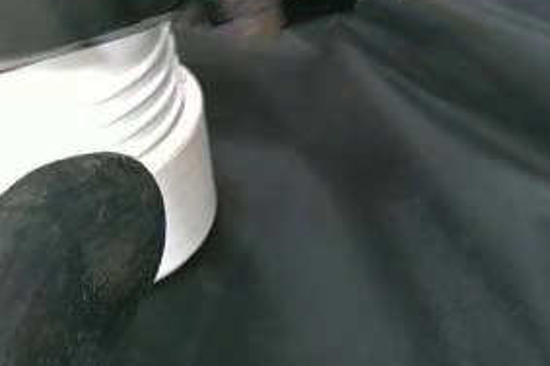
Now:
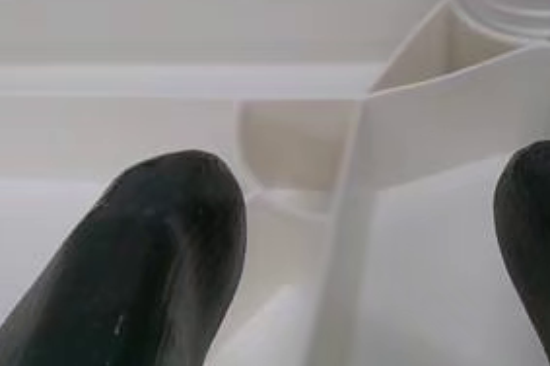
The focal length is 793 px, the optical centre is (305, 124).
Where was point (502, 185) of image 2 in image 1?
on the gripper
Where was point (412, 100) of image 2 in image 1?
out of view
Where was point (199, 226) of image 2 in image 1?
on the gripper
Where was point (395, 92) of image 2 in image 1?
out of view
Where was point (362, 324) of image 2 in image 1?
out of view
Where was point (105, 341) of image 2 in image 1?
on the gripper
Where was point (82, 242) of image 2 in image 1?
on the gripper
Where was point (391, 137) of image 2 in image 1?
out of view
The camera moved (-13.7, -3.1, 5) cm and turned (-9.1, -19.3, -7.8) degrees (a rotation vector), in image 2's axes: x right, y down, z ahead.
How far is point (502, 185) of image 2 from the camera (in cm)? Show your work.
In image 1: it moves with the camera, so can't triangulate
Estimated depth: about 10.3 cm
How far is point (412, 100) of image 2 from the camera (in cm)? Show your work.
In image 1: out of view, so can't triangulate
Estimated depth: about 19.6 cm
